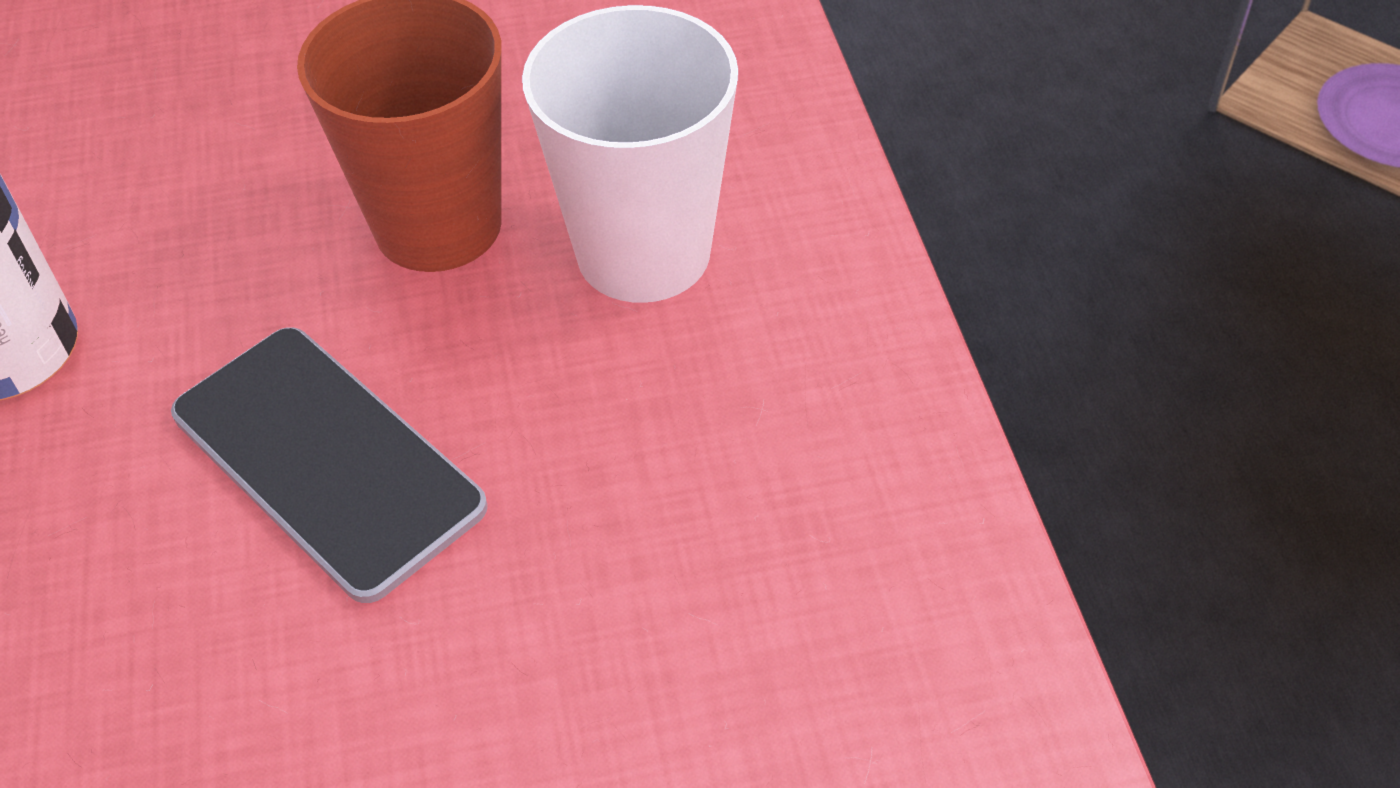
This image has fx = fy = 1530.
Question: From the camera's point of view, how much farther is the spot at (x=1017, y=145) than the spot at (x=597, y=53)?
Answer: Around 144.4 centimeters

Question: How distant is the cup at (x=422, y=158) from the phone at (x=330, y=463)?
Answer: Around 13.6 centimeters

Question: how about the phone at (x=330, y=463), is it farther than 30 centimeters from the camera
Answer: Yes

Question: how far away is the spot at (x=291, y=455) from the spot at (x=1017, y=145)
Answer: Around 164.0 centimeters

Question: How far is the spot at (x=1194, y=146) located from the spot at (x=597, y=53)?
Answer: Around 162.1 centimeters

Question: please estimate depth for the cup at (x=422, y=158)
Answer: Around 65.4 centimeters

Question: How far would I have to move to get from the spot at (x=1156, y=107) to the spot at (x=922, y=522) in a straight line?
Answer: Around 169.5 centimeters

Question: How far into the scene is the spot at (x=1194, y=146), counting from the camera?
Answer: Around 211.3 centimeters

